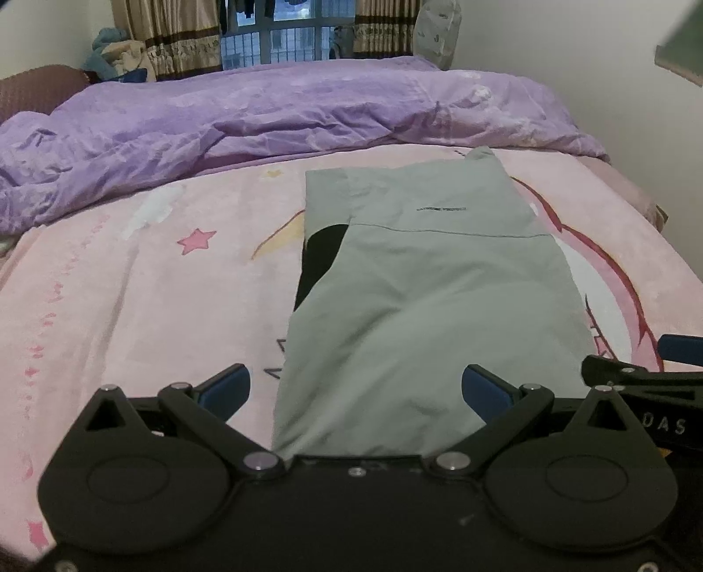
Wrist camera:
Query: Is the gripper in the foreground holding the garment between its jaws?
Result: No, it isn't.
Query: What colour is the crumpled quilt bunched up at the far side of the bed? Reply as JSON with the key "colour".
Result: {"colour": "purple"}
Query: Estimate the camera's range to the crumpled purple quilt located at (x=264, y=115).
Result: 51.2 centimetres.
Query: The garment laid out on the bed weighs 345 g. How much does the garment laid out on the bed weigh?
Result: 345 g
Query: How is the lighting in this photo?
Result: The room is lit softly and a little dimly, with no harsh glare on the bed.
